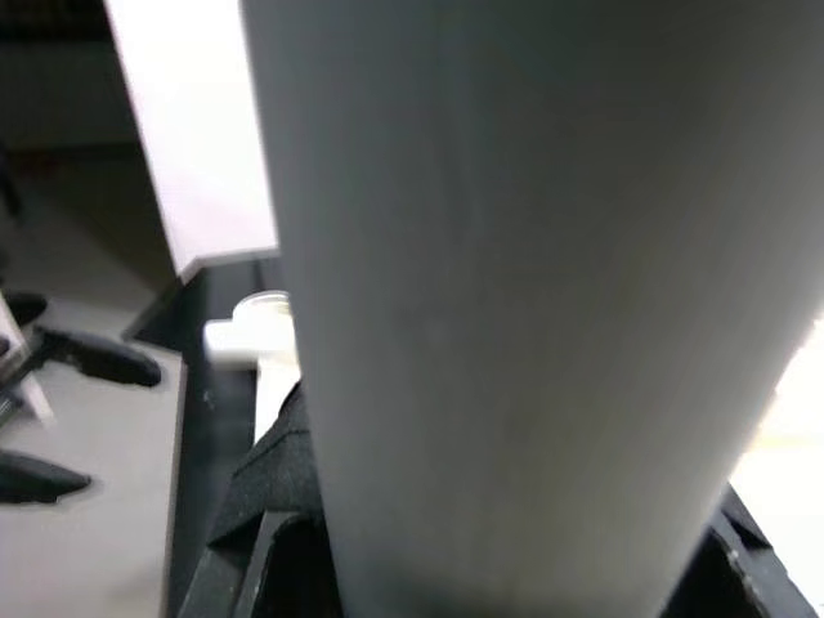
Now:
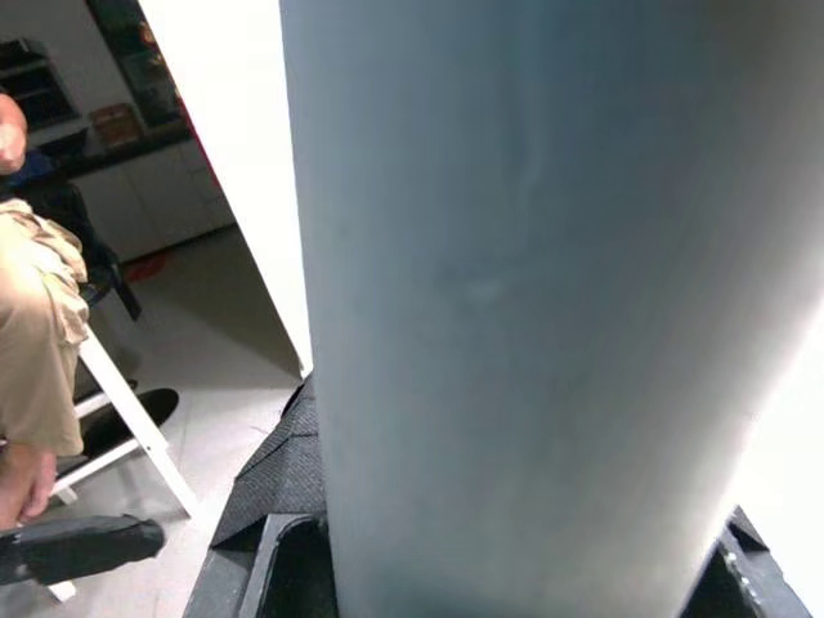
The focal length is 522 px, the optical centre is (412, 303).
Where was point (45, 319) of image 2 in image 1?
out of view
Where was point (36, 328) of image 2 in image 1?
out of view
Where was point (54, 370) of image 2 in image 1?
out of view
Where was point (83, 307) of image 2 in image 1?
out of view
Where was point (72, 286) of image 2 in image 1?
out of view
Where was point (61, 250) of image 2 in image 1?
out of view
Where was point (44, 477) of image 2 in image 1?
out of view
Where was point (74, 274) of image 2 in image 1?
out of view
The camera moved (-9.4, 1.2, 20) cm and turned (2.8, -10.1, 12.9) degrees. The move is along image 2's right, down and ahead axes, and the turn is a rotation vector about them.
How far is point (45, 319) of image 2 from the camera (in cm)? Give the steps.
In image 1: out of view, so can't triangulate
Depth by eye ≈ 101.4 cm
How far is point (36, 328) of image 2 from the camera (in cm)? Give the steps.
In image 1: out of view, so can't triangulate
Depth by eye ≈ 100.8 cm
